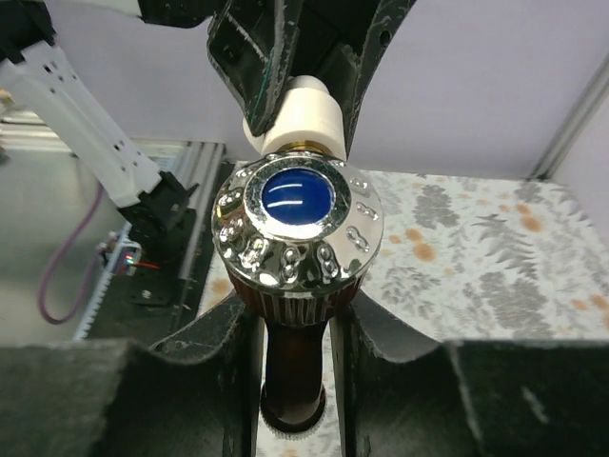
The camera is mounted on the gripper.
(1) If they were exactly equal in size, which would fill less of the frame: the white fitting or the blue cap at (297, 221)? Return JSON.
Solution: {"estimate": "the white fitting"}
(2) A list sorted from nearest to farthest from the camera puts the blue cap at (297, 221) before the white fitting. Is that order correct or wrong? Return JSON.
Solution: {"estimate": "correct"}
